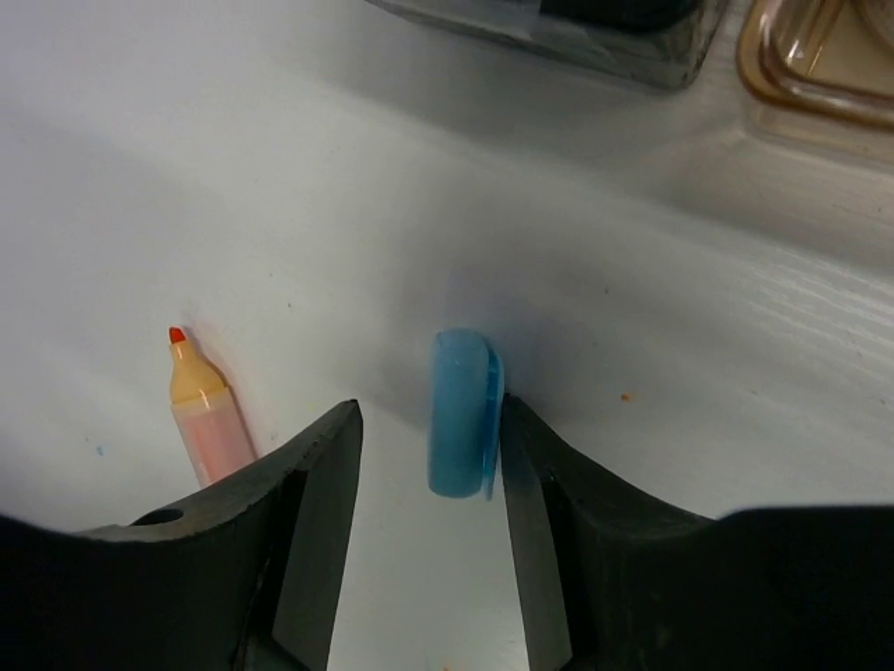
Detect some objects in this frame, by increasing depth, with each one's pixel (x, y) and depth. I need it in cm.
clear plastic container: [819, 71]; 10.4 cm
orange marker: [215, 439]; 18.9 cm

